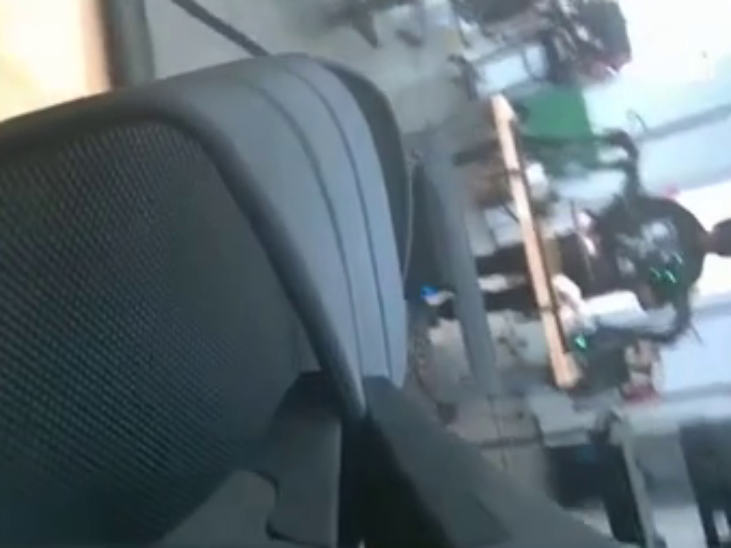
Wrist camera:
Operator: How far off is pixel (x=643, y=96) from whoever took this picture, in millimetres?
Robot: 4017 millimetres
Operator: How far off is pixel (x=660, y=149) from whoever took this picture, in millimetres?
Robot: 3981 millimetres
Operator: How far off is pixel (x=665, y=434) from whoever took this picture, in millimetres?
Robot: 3469 millimetres
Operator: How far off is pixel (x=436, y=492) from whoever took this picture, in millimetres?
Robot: 71 millimetres
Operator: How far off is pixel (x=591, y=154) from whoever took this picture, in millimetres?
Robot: 3717 millimetres
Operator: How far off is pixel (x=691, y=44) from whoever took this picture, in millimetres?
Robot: 3987 millimetres
